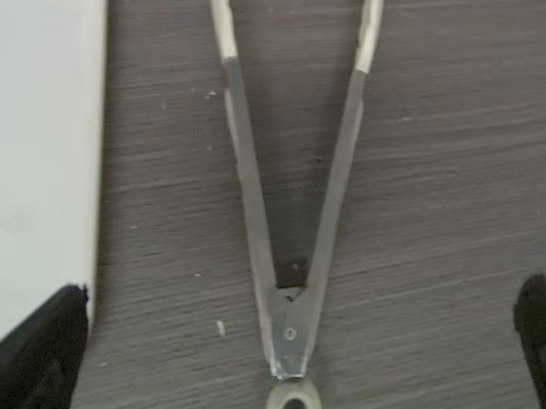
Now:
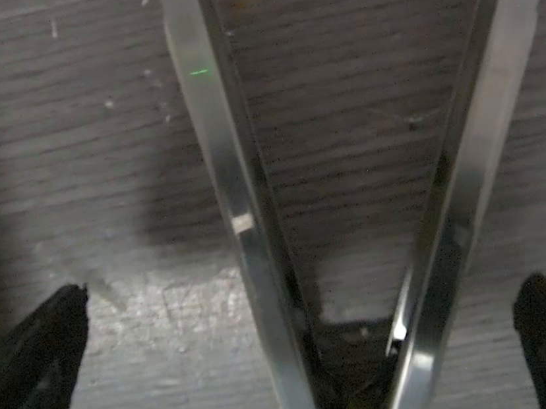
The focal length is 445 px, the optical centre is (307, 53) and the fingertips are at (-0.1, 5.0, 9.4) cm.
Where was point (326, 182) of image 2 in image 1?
[282, 184]
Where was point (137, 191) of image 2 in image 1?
[188, 183]
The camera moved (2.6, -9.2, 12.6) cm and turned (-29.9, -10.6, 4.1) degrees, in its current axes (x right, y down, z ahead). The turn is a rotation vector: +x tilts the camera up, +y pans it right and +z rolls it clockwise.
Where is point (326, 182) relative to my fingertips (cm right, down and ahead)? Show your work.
In image 1: (282, 184)
Lens distortion: small
Corrected for the turn = (282, 184) rotated by (29.9, 10.6, -4.1) degrees = (367, -56)
Parallax in y = -56 − 182 = -238 px
Pixels from centre = -56 − 53 = -109 px
Depth = (focal length × move down − pixels from centre × move ahead) / parallax = (445 × (-9.2) − (-109) × 12.6) / (-238) = (-4094 − (-1373.4)) / (-238) = -2720.6 / (-238) = 11.4 cm
Right of the camera ≈ 0.5 cm
Down from the camera ≈ 3.1 cm
From the fingertips = (right, down, depth) − fingertips = (0.5, 3.1, 11.4) − (-0.1, 5.0, 9.4) = (0.6, -1.9, 2.0) cm
Would the fingertips close on that exact spot? no
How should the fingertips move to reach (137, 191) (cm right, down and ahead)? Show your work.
In image 1: (188, 183)
Lens distortion: small
Corrected for the turn = (188, 183) rotated by (29.9, 10.6, -4.1) degrees = (277, -51)
Parallax in y = -51 − 191 = -242 px
Pixels from centre = -51 − 53 = -104 px
Depth = (focal length × move down − pixels from centre × move ahead) / parallax = (445 × (-9.2) − (-104) × 12.6) / (-242) = (-4094 − (-1310.4)) / (-242) = -2783.6 / (-242) = 11.5 cm
Right of the camera ≈ -4.4 cm
Down from the camera ≈ 3.3 cm
From the fingertips = (right, down, depth) − fingertips = (-4.4, 3.3, 11.5) − (-0.1, 5.0, 9.4) = (-4.3, -1.7, 2.1) cm
Would the fingertips close on that exact spot? no
